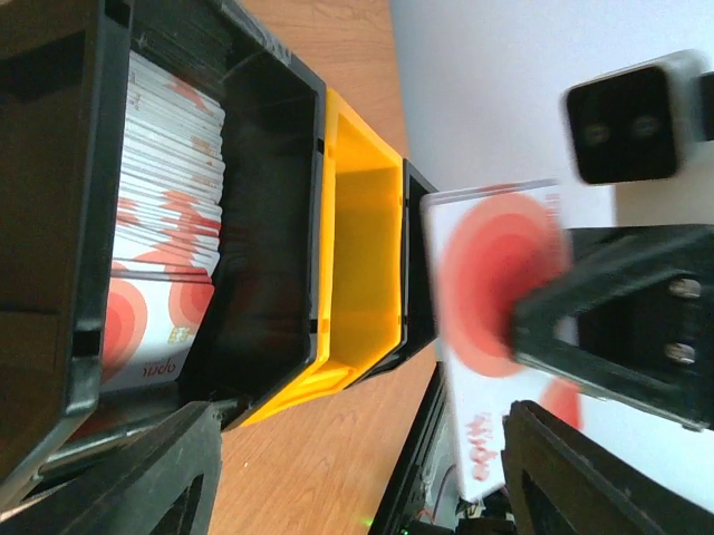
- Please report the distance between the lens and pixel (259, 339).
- Roughly 21.7 centimeters.
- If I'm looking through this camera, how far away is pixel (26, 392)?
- Roughly 11.0 centimeters.
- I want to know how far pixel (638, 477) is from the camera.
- Roughly 6.1 centimeters.
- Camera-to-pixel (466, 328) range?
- Roughly 12.3 centimeters.
